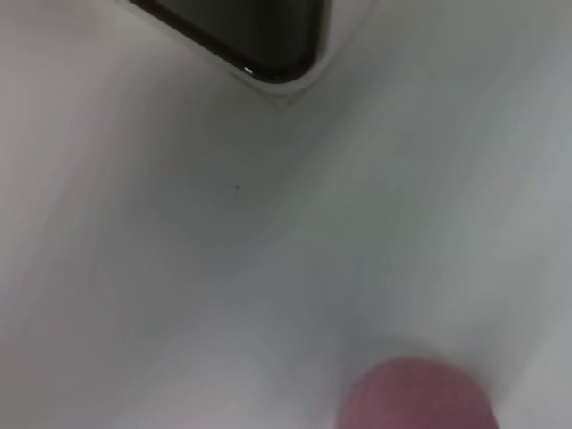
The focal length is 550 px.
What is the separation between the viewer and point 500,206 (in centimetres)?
24.0

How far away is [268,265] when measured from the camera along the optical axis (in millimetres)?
235

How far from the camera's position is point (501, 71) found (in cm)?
24.2

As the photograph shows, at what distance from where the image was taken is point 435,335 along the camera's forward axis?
237 millimetres

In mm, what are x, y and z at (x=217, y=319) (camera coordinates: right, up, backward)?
(-23, -46, -233)

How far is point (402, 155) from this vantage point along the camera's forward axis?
0.239 m

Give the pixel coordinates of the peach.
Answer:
(416,395)

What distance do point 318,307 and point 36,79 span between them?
152 mm

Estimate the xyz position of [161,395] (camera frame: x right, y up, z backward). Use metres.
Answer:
(-0.046, -0.078, -0.232)

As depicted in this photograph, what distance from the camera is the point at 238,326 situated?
9.21 inches

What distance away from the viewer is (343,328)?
23.6 cm

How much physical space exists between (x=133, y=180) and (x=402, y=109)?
11.8 cm

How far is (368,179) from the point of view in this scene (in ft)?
0.780

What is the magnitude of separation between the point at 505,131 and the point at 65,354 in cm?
20.8

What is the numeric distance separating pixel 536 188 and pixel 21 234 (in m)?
0.218
